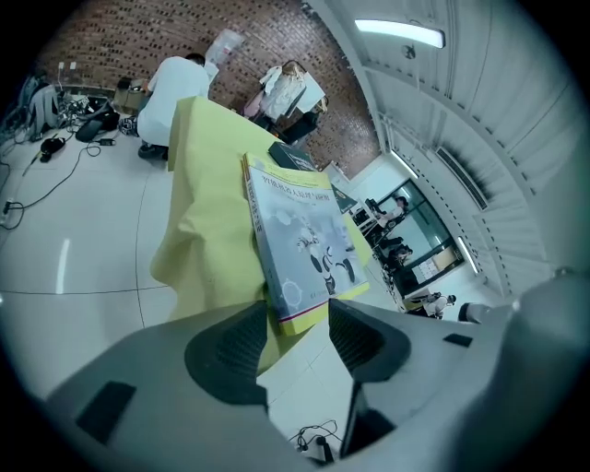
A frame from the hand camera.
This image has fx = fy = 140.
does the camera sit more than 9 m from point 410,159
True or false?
False

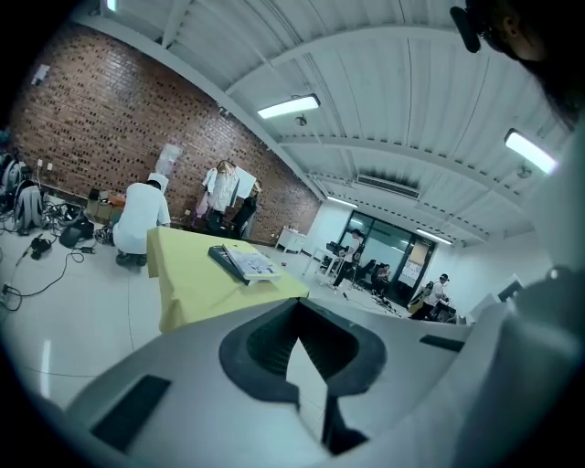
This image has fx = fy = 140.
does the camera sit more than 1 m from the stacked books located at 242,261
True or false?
False

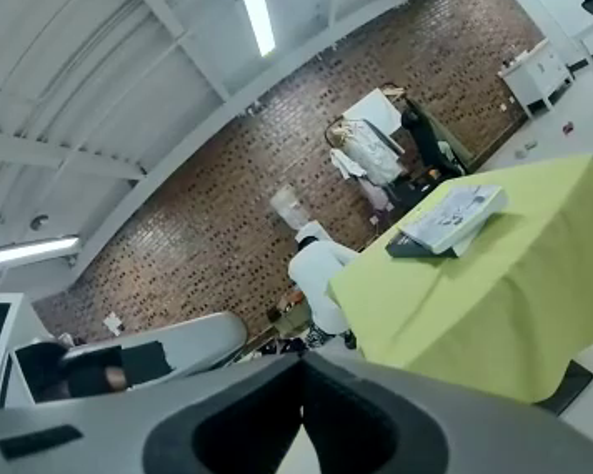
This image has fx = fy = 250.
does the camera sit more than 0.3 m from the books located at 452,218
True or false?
True

